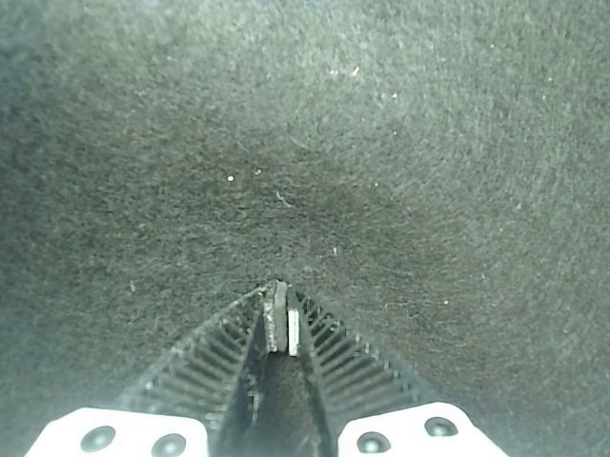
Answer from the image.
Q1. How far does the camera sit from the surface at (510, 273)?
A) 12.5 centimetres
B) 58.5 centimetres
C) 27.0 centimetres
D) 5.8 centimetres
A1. A) 12.5 centimetres

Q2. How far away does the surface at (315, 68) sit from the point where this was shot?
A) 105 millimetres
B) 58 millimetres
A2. A) 105 millimetres

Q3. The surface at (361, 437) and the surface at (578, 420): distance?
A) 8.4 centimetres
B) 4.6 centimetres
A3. A) 8.4 centimetres

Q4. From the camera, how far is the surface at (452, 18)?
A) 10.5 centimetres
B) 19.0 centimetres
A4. A) 10.5 centimetres

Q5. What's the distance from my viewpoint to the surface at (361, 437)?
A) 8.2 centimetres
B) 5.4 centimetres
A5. A) 8.2 centimetres

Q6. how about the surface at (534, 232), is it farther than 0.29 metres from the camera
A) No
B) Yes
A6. A) No

